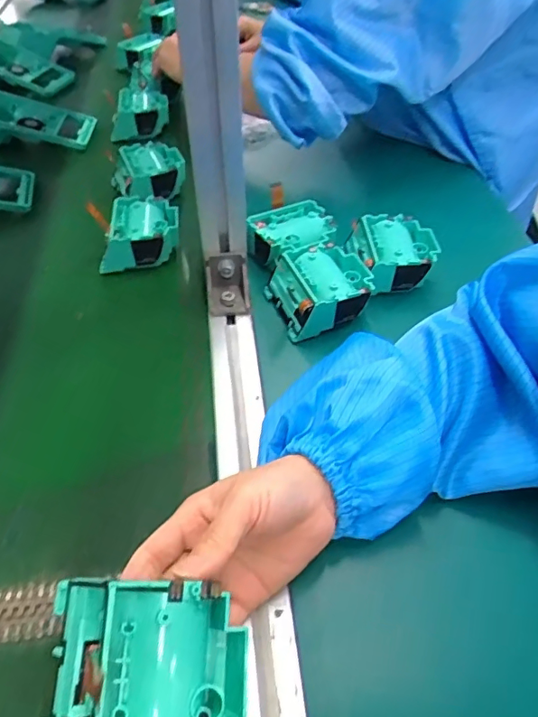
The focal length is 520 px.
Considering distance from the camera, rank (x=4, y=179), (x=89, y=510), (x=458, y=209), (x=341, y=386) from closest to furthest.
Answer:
(x=341, y=386) → (x=89, y=510) → (x=4, y=179) → (x=458, y=209)

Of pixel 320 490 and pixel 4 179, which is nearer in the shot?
pixel 320 490

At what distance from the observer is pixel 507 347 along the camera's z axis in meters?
0.330

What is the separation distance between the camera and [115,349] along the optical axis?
1.507ft

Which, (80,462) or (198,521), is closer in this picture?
(198,521)

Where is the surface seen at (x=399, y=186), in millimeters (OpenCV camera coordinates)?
(170, -224, 676)

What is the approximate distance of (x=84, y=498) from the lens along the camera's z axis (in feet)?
1.205

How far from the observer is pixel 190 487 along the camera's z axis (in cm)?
36.1

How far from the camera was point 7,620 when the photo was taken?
0.986 feet

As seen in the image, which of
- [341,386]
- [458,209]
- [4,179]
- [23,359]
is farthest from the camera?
[458,209]

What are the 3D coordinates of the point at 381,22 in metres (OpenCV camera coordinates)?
(0.107, -0.321, 0.496)

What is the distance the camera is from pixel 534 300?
0.330 metres

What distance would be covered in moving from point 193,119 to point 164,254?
146 mm

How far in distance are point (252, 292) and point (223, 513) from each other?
0.268 m

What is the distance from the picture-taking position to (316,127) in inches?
21.37

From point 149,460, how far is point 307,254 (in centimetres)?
22.2

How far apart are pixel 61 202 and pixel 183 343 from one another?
0.278 metres

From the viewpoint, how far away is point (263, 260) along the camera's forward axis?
19.73 inches

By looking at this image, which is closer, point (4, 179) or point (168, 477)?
point (168, 477)

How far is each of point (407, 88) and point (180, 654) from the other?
0.543 metres

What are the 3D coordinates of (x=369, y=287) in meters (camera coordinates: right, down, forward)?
(0.084, -0.059, 0.433)

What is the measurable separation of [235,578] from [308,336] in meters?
0.216

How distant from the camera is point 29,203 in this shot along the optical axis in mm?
584
